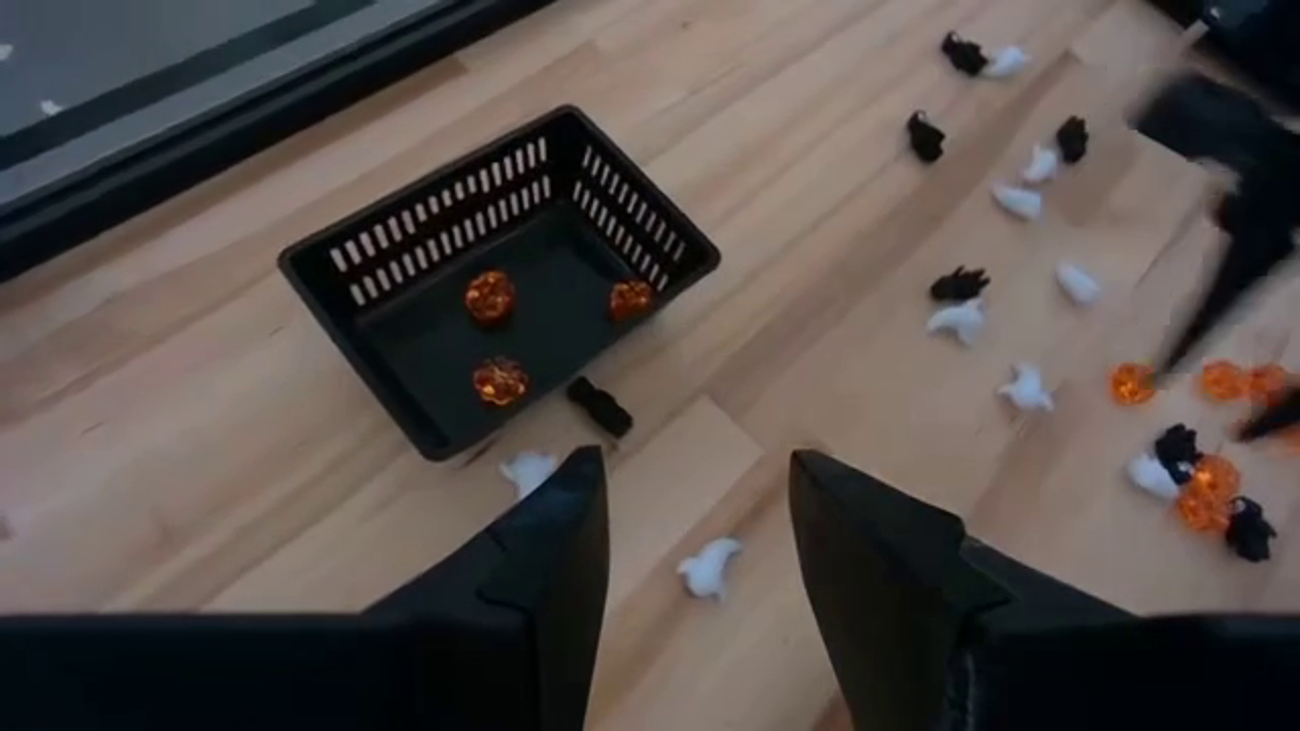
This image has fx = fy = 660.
If the camera were centred on the orange rounded decoration at (490, 295) and should pan to centre the white ghost at (701, 567), which pan direction would be an error, right or left?
Answer:
left
With x increasing toward the image's left edge, which of the orange rounded decoration at (490, 295) or the white ghost at (701, 567) has the larger x?
Answer:
the orange rounded decoration
